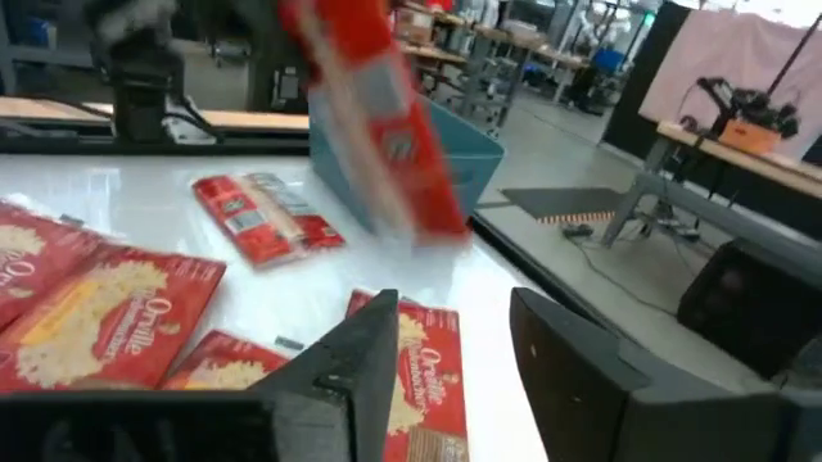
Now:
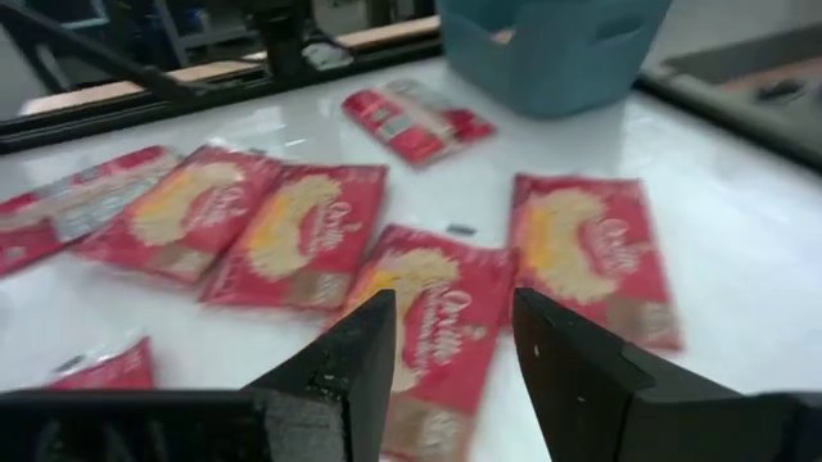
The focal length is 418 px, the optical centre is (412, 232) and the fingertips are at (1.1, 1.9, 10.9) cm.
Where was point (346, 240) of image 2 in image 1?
[156, 345]
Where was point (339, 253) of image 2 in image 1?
[144, 360]
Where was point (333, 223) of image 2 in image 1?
[145, 323]
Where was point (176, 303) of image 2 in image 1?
out of view
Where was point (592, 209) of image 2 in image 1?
[415, 337]
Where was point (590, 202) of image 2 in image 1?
[414, 329]
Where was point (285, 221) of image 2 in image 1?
[84, 313]
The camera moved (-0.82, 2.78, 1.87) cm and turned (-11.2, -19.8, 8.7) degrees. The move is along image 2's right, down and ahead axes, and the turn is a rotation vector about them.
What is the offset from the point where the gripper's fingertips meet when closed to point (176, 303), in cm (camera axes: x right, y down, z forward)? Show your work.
Same point in image 1: out of view, so can't triangulate
Estimated depth ≈ 29.3 cm
Right of the camera ≈ -16.7 cm
Down from the camera ≈ 5.0 cm
From the fingertips = (right, down, depth) - fingertips = (-16.7, 5.0, 29.3) - (1.1, 1.9, 10.9) = (-17.8, 3.1, 18.4) cm
If I closed now, would that point be between the fingertips? no
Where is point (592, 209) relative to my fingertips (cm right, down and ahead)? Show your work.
Same point in image 1: (415, 337)
Lens distortion: small
Without the rotation = (415, 337) rotated by (11.2, 19.8, -8.7) degrees = (574, 244)
Parallax in y = 244 - 209 = 35 px
Pixels from centre = 244 - 232 = 12 px
Depth = (focal length × move down - pixels from centre × move ahead) / parallax = (418 × 2.78 - 12 × 1.87) / 35 = (1162.04 - 22.44) / 35 = 1139.6 / 35 = 32.6 cm
Right of the camera ≈ 14.2 cm
Down from the camera ≈ -1.8 cm
From the fingertips = (right, down, depth) - fingertips = (14.2, -1.8, 32.6) - (1.1, 1.9, 10.9) = (13.1, -3.7, 21.7) cm
If I closed now, would that point be between the fingertips? no
